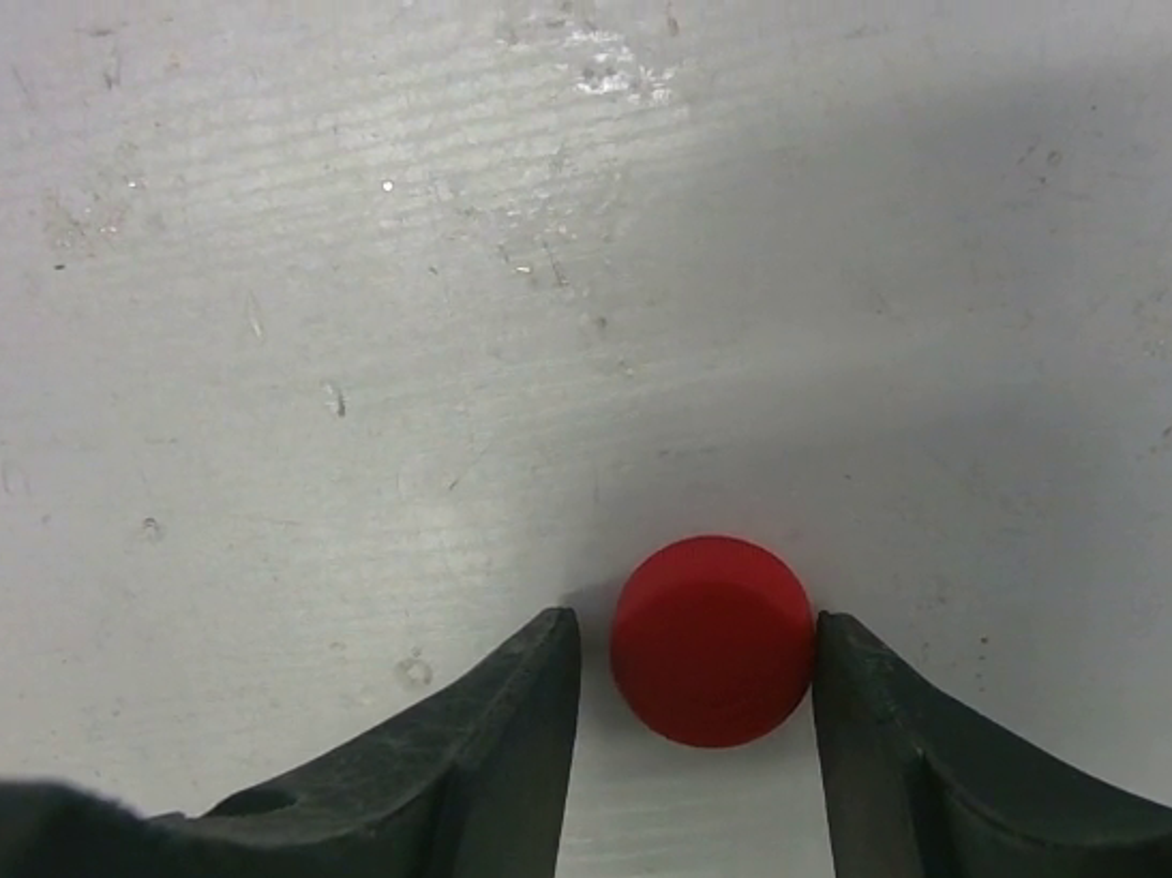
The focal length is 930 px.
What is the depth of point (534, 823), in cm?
10.9
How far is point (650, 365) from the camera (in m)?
0.137
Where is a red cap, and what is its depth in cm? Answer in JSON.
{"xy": [716, 619], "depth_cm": 14.0}
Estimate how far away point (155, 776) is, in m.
0.160
